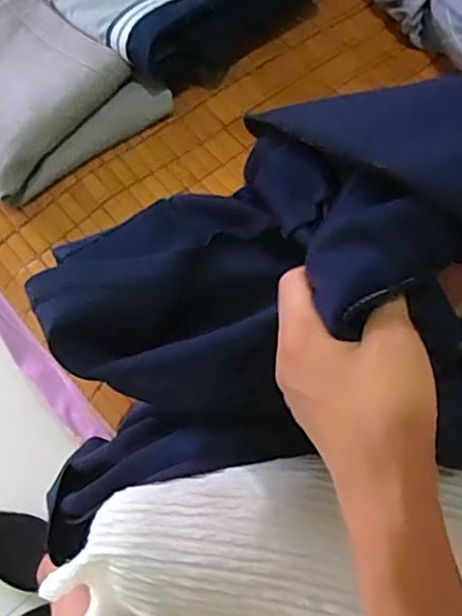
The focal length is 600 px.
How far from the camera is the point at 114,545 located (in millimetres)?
417

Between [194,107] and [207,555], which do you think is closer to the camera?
[207,555]

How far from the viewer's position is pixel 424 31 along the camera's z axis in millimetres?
681

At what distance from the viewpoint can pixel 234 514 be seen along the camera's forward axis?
0.399 m

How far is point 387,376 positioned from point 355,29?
0.610 m

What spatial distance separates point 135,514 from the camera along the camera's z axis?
424 mm

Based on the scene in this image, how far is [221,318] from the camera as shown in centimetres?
34.9

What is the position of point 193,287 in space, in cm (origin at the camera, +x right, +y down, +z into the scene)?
(-2.1, -1.1, 34.6)

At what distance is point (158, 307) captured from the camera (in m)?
0.350

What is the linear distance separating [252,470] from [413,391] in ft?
0.753

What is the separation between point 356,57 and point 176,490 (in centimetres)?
52.9

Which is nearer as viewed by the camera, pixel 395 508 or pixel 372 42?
pixel 395 508

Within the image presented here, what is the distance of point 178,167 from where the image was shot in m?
0.618

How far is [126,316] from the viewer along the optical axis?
1.153 ft

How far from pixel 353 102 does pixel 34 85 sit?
1.344 ft

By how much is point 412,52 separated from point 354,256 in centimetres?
54.7

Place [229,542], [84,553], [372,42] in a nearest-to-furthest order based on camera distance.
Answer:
[229,542], [84,553], [372,42]

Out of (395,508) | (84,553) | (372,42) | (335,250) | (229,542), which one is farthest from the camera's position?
(372,42)

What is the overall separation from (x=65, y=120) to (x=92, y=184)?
6.4 centimetres

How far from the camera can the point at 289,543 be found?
376 mm

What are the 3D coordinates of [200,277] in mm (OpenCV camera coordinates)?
(-17, -17, 345)

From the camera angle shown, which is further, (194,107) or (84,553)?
(194,107)

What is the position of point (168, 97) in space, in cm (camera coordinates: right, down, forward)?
(-6.4, -21.5, 62.4)
